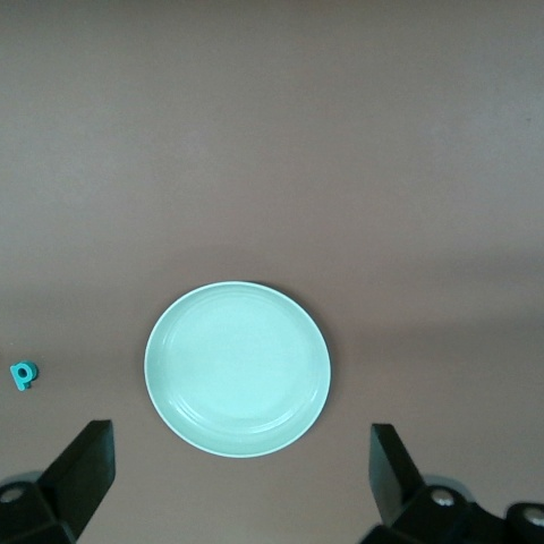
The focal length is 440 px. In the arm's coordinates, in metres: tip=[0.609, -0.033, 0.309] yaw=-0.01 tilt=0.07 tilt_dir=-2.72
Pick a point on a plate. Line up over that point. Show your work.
Plate: at (238, 362)
Spot straight below the gripper: (279, 291)
Offset right in the image ≈ -0.047 m
Offset up in the image ≈ -0.083 m
Image right, in the arm's axes = (cos(yaw), sin(yaw)) = (cos(-0.01), sin(-0.01)) = (1.000, -0.010)
Image up, in the arm's axes = (-sin(yaw), cos(yaw)) = (0.010, 1.000)
Move = offset right × image right + offset up × image up = -0.047 × (1.000, -0.010) + (-0.083) × (0.010, 1.000) = (-0.048, -0.083) m
Target = tip + move = (0.609, -0.033) + (-0.048, -0.083) = (0.561, -0.116) m
Length of the move = √((-0.048)² + (-0.083)²) = 0.096 m
Lined up to begin with (within 0.02 m)? 0.096 ≥ 0.02, so no
